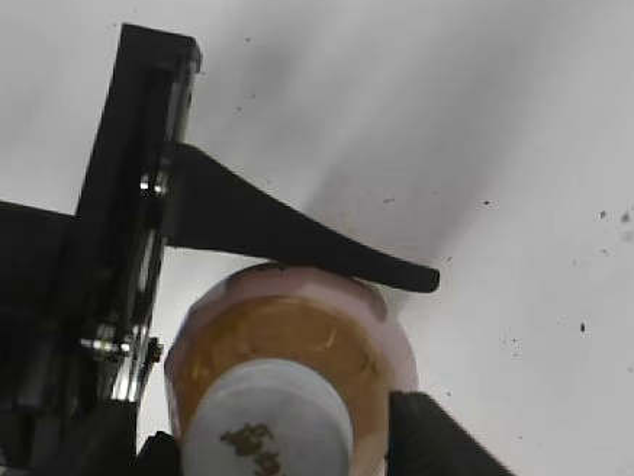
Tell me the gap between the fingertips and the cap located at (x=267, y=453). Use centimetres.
about 1.5cm

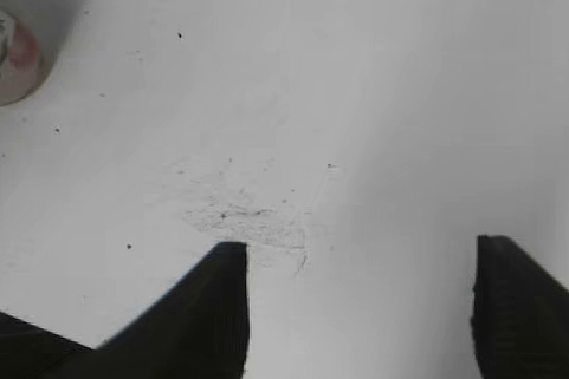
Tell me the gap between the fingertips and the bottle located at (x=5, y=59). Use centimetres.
about 33.4cm

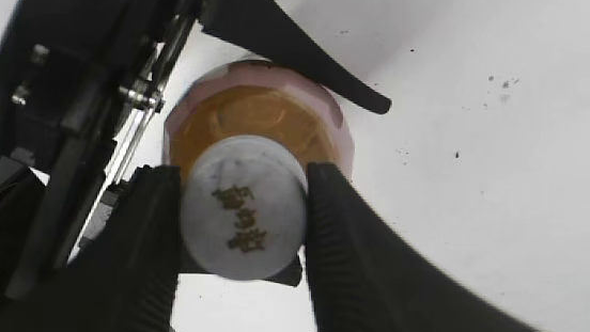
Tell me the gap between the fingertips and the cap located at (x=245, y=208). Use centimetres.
about 1.3cm

